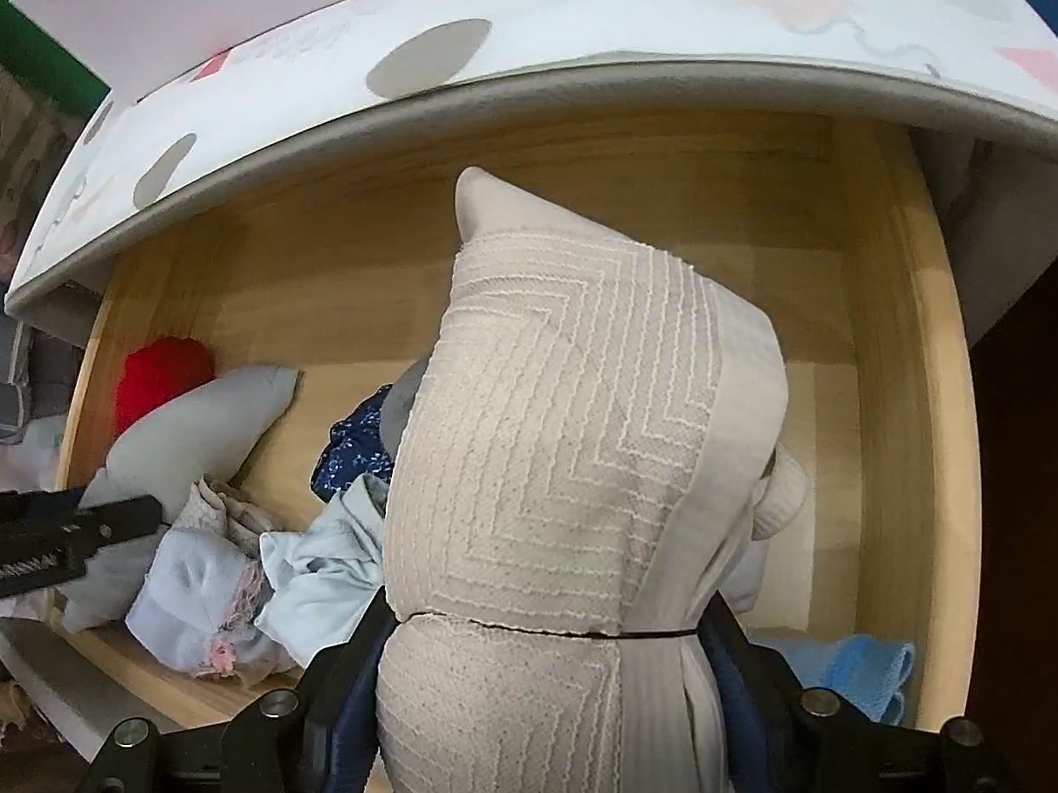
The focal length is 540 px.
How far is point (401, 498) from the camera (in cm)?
9.2
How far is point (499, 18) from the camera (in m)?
0.096
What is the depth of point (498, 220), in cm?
9.7
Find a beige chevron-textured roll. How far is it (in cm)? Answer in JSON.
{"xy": [574, 440], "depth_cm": 8.0}
